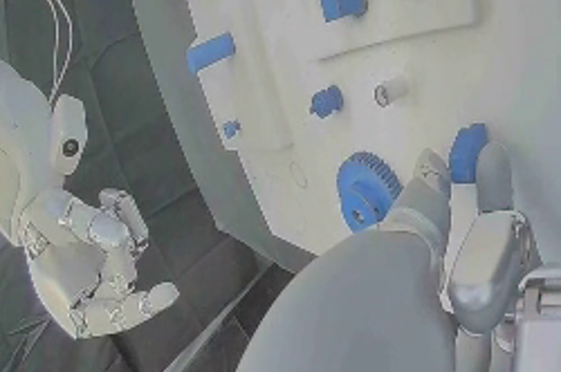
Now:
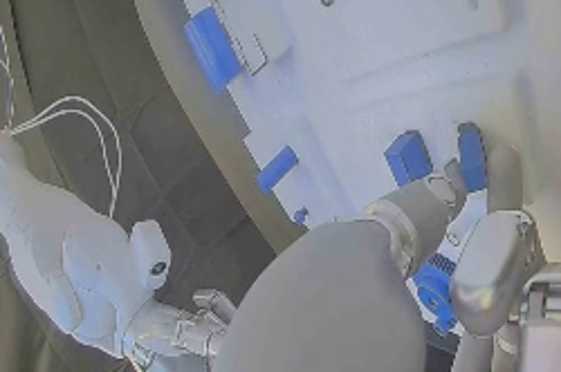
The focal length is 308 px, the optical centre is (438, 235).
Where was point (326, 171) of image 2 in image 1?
[259, 57]
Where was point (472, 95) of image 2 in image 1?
out of view
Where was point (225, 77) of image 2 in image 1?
out of view
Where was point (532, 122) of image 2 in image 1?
out of view
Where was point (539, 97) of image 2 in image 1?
out of view
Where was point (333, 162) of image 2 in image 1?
[267, 43]
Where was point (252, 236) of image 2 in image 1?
[196, 209]
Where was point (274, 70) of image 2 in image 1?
out of view
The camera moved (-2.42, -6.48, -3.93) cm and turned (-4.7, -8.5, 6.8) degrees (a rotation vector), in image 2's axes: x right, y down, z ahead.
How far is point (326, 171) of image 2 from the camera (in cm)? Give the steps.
In image 1: (259, 57)
Lens distortion: too large to triangulate
Depth ≈ 23.9 cm
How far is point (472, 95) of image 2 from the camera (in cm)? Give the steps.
In image 1: out of view, so can't triangulate
Depth ≈ 12.5 cm
